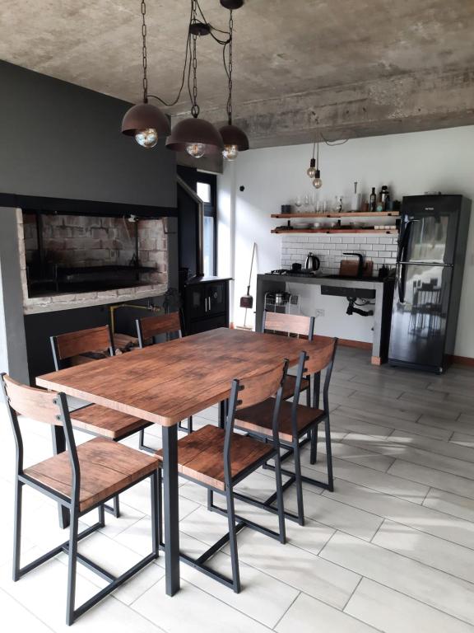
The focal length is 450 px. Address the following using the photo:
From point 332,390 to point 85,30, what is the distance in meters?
3.43

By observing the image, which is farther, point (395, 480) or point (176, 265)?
point (176, 265)

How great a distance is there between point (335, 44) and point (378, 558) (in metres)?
3.11

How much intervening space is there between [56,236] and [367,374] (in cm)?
341

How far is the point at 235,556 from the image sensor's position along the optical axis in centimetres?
184

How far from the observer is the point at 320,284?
5.44m

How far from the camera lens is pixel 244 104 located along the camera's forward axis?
4.45m

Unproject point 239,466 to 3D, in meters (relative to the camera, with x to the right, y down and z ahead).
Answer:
(0.01, 0.64, 1.94)

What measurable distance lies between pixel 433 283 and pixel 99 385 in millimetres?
3734

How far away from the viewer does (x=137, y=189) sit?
4496 millimetres

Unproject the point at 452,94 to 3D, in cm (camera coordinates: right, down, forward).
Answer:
(174, -180, 364)

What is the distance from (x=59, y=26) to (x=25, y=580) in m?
3.08

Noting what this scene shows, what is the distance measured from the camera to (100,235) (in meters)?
4.70

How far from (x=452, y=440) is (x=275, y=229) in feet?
12.5

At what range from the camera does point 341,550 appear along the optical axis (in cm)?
211

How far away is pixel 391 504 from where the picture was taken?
2459 millimetres

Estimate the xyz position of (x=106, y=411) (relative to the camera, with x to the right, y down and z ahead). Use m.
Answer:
(-0.71, 0.52, 2.46)

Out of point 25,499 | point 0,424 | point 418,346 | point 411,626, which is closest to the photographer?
point 411,626

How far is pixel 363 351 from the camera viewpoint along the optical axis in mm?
5684

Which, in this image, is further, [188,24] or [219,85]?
[219,85]

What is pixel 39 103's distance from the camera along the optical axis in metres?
3.59

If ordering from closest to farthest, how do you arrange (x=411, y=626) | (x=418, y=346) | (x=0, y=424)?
(x=411, y=626) → (x=0, y=424) → (x=418, y=346)

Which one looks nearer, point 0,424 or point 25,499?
point 25,499
